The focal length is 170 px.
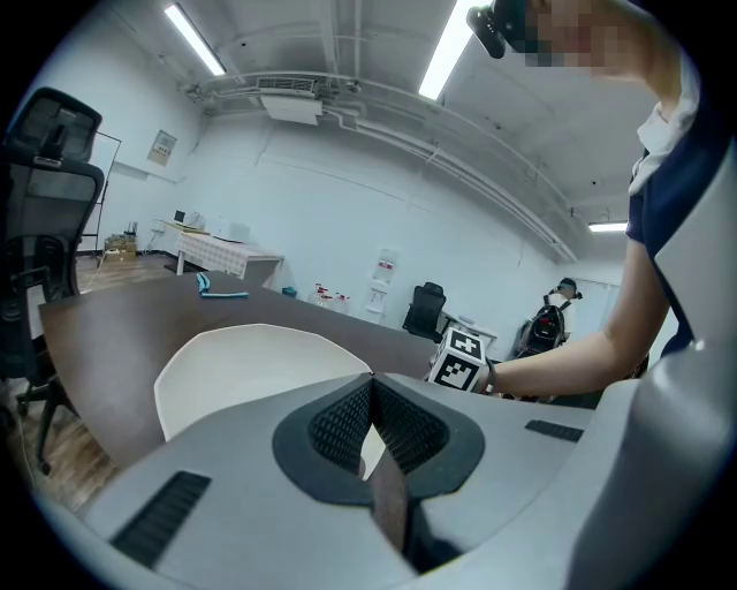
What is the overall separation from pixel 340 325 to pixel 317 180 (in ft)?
9.053

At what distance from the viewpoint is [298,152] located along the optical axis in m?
2.409

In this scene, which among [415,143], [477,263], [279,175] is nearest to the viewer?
[415,143]

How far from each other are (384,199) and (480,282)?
7.845 feet

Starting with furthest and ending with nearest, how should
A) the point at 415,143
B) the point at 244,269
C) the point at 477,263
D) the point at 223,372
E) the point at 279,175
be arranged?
1. the point at 477,263
2. the point at 279,175
3. the point at 415,143
4. the point at 244,269
5. the point at 223,372

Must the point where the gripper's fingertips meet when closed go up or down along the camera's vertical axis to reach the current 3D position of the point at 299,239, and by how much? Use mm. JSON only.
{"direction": "up", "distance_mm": 866}

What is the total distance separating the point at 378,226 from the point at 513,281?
10.381 ft

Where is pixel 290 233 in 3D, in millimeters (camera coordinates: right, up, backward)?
(-1258, 910, -2565)

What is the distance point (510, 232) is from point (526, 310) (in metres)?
1.886

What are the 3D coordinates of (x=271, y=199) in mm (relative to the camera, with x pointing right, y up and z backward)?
(-1628, 1496, -2465)

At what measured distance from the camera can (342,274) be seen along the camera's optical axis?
2711 mm

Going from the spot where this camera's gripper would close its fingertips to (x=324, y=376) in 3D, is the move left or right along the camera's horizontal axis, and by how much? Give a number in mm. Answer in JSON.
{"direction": "left", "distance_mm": 97}

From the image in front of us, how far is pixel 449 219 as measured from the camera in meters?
2.834

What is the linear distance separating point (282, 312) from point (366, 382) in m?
0.606

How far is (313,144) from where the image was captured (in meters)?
2.409

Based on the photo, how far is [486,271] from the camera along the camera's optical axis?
306.8cm

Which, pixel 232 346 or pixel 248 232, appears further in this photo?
pixel 248 232

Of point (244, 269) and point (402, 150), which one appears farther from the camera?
point (402, 150)

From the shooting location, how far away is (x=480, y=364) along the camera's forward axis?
0.213 metres

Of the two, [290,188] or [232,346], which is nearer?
[232,346]

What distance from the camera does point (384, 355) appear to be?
574mm

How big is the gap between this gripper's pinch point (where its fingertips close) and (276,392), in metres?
0.269

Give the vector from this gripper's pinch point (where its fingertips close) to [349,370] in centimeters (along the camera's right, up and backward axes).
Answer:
(-4.6, -9.9, -20.2)

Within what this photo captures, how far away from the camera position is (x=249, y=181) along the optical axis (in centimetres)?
238.0

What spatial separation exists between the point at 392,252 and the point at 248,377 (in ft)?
8.831

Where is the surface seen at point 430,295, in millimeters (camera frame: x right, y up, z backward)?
(973, -84, -2722)

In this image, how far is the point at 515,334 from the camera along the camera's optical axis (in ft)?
10.921
